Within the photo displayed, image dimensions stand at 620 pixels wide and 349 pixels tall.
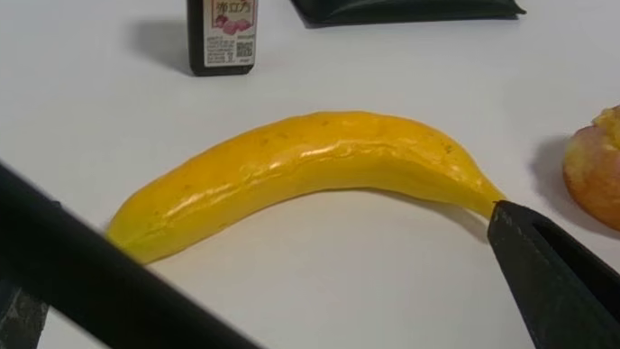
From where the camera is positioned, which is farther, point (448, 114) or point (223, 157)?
point (448, 114)

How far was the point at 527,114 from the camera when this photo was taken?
37.8 cm

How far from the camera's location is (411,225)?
299mm

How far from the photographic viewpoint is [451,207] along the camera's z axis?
0.312m

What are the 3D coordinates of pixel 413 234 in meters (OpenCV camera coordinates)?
(0.050, 0.030, 0.295)

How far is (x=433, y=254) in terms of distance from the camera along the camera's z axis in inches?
11.26

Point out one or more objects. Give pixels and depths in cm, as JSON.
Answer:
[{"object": "banana", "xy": [305, 167], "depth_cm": 28.0}]

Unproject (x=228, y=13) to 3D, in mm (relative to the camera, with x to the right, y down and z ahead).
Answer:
(-49, -93, 346)

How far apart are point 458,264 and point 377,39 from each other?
202 mm

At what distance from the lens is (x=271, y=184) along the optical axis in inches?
10.73

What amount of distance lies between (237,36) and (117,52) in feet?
0.295

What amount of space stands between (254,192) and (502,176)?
145mm

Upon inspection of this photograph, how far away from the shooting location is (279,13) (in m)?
0.444

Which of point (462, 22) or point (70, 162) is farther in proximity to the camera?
point (462, 22)

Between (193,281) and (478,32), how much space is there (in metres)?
0.300

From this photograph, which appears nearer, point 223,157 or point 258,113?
point 223,157

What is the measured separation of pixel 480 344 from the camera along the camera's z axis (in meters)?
0.252

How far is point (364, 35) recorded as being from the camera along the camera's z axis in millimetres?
431
